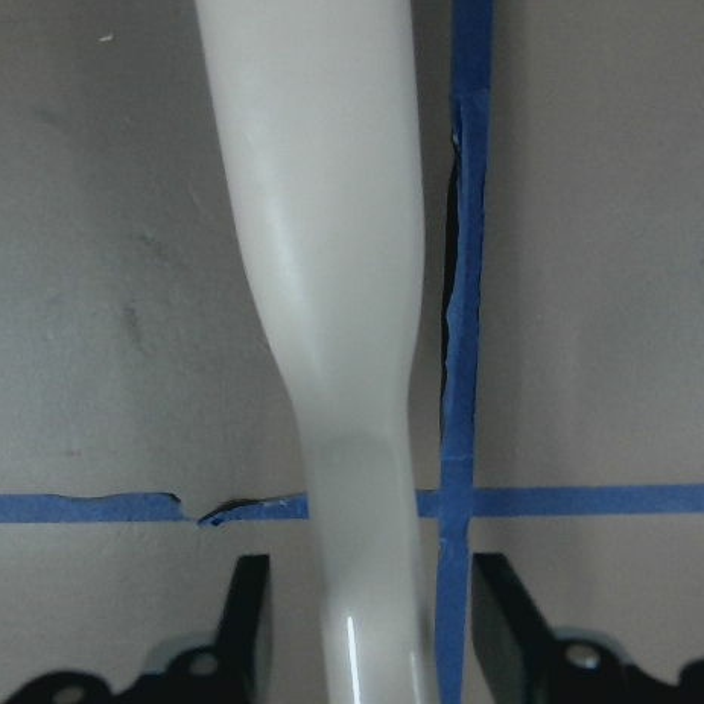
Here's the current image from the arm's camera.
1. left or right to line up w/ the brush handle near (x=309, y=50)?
Left.
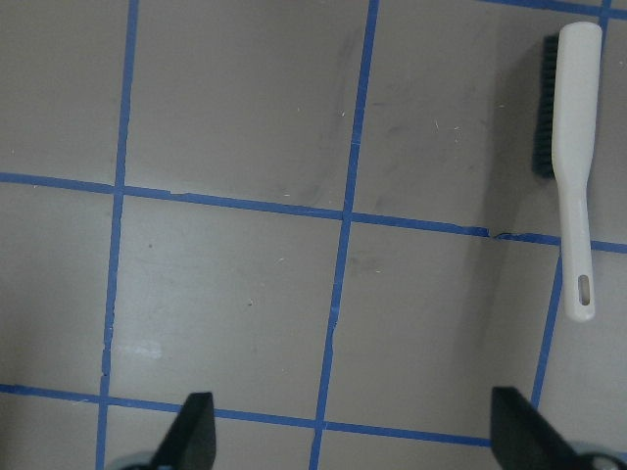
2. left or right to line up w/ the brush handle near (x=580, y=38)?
Right.
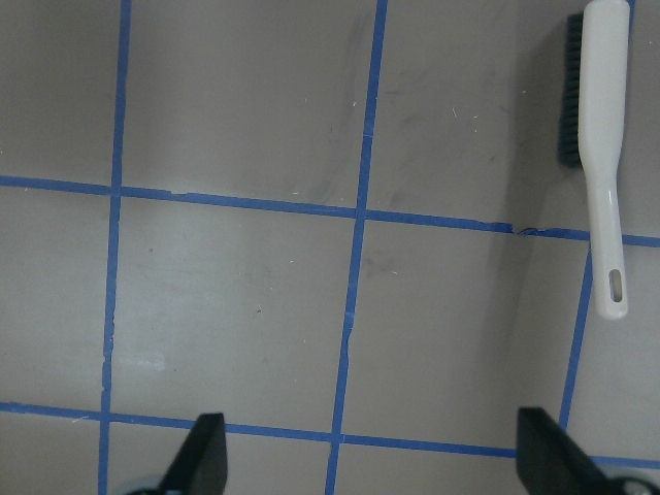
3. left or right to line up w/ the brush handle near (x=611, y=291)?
Right.
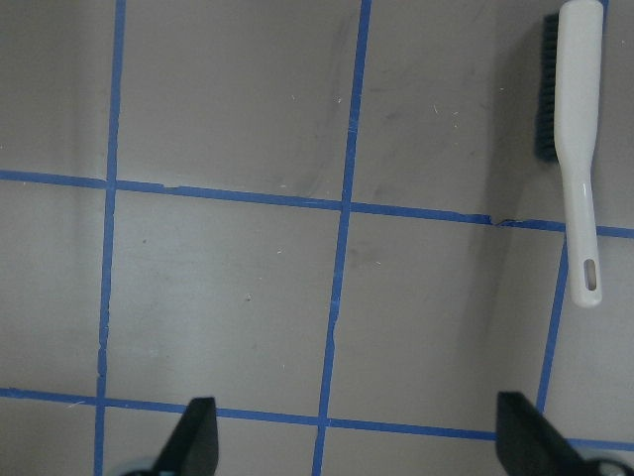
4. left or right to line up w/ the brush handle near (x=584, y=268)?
Right.
